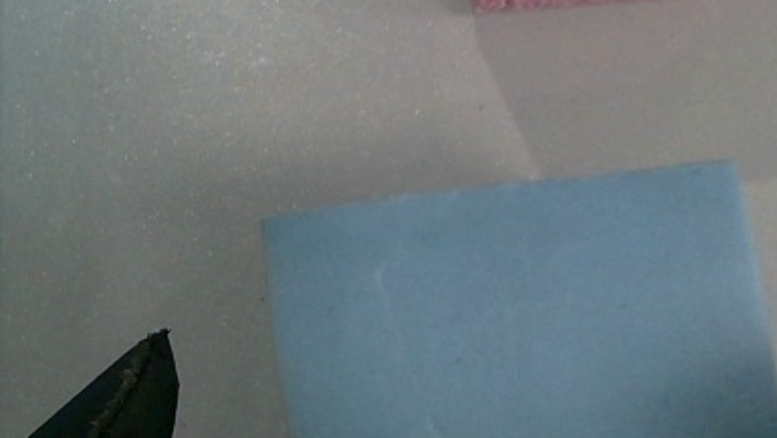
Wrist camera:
the blue block at [527, 366] sideways distance from gripper:
right: 5mm
